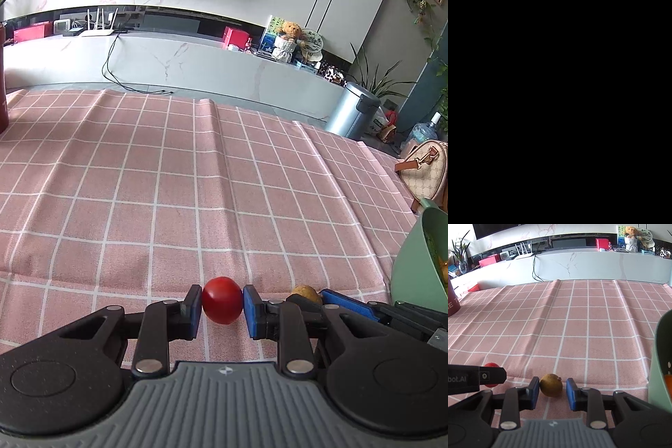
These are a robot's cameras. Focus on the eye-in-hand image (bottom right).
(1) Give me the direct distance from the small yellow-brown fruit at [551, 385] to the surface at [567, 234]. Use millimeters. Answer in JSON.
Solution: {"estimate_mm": 1736}
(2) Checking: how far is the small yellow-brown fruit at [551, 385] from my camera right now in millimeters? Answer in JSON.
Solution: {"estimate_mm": 137}
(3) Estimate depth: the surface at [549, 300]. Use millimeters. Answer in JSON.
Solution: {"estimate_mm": 331}
